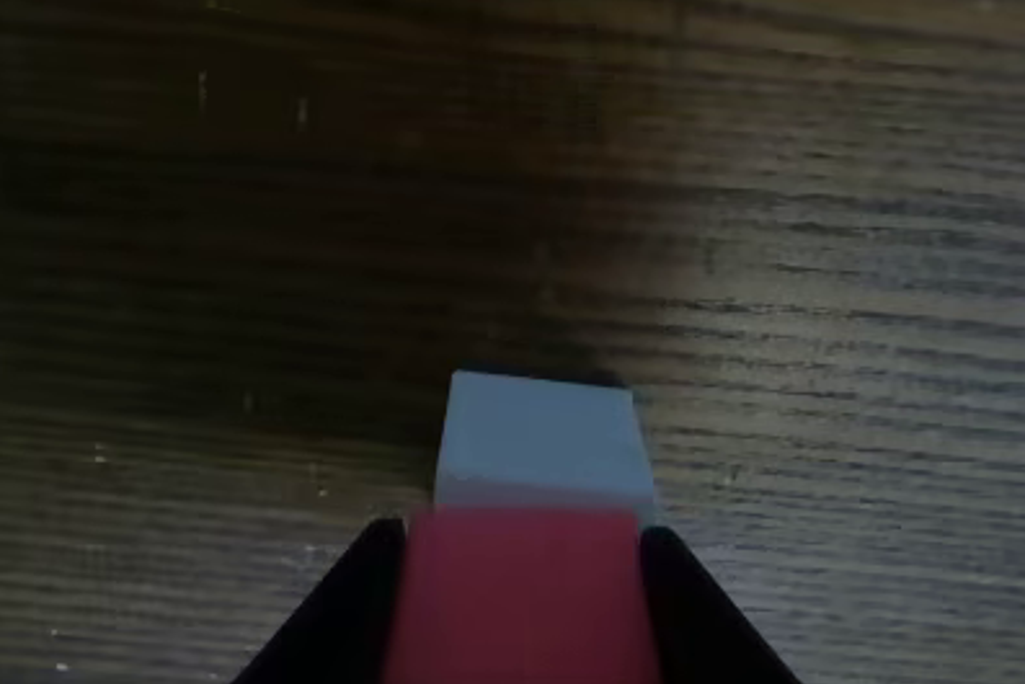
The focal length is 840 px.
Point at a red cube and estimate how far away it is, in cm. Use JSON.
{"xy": [520, 651], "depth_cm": 7.5}
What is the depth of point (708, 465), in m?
0.12
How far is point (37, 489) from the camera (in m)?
0.13
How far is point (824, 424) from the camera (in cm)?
12.2
